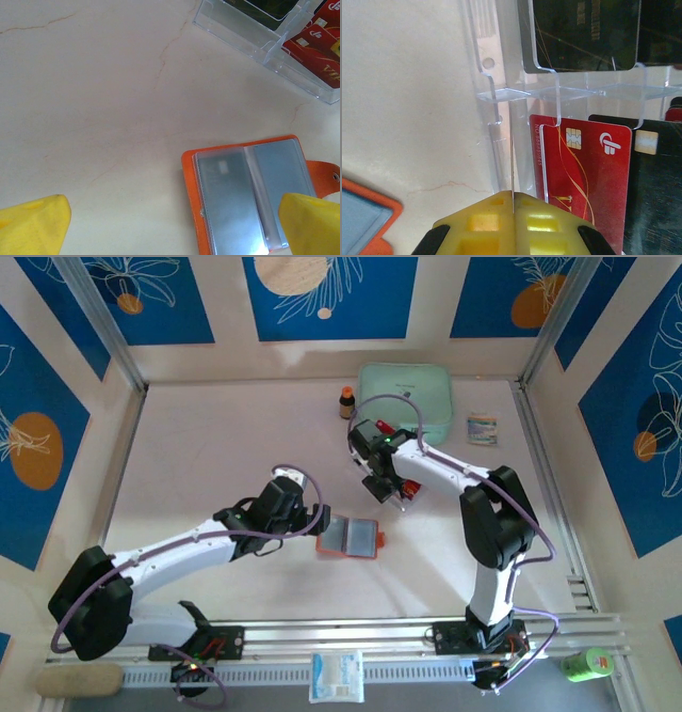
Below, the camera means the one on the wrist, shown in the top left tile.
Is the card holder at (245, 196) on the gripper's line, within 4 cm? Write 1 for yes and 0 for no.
0
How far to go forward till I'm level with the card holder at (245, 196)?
2.7 in from the fingertips.
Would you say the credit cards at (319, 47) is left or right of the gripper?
Right for the credit cards at (319, 47).
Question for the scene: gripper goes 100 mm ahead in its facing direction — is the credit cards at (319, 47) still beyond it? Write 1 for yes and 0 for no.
1
